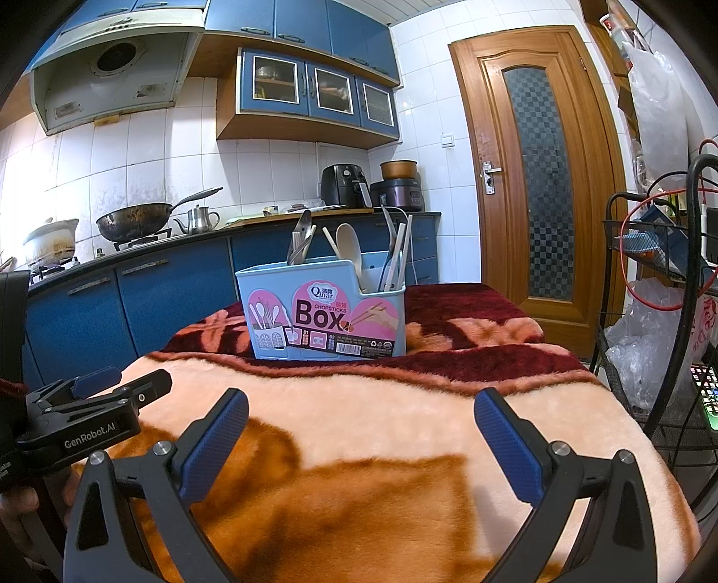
Give the 3D distance separating the varnished wooden door located at (534,180) and the point at (449,491). [centimetres] A rough figure will do. Number only. 146
How far is the small metal teapot located at (198,220) from where the picture was taken (centimetres)? A rough figure will do. Number only. 103
How far from the camera would you say the dark worktop located at (135,256) is (centimetres)? A rough figure will do. Number only. 57
Give me the range from the camera to the varnished wooden door located at (534,180). [centimetres] A rough figure will do. Number only. 106
Say which is more distant from the camera: the blackened steel wok located at (135,222) or the point at (199,471). blackened steel wok located at (135,222)
Distance of the point at (311,410) from the lens (centimetres)? A rough figure will do. Number only. 21
Am I right that the black air fryer located at (346,184) is closer to the camera than the point at (500,485), or not? No.
How far is the point at (449,491) from me, looking through this camera (centimetres)? A rough figure will do. Number only. 12
